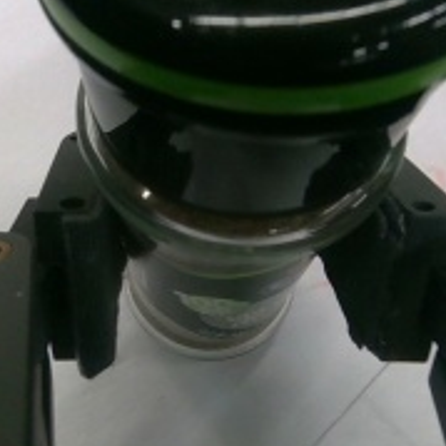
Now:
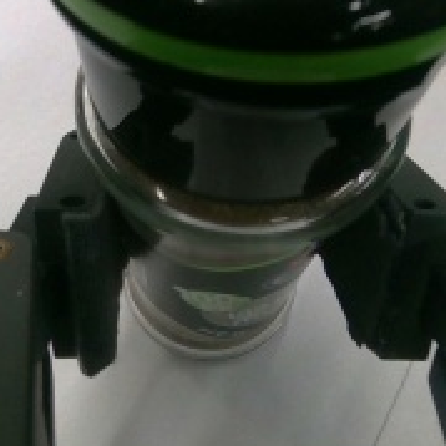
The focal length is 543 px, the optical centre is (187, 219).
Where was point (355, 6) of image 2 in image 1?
on the gripper
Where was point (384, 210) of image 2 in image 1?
on the gripper
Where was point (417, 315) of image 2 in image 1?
on the gripper
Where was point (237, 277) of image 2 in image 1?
on the gripper
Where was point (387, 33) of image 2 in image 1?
on the gripper
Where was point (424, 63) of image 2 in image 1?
on the gripper
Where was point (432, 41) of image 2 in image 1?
on the gripper
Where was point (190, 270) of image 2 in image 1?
on the gripper
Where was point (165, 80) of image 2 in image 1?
on the gripper
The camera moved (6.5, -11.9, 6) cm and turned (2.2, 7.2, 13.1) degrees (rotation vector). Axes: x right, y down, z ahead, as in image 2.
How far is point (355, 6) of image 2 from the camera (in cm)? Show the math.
In image 1: it moves with the camera, so can't triangulate
Depth: about 3.7 cm
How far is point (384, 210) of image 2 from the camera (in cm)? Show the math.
In image 1: it moves with the camera, so can't triangulate
Depth: about 7.5 cm
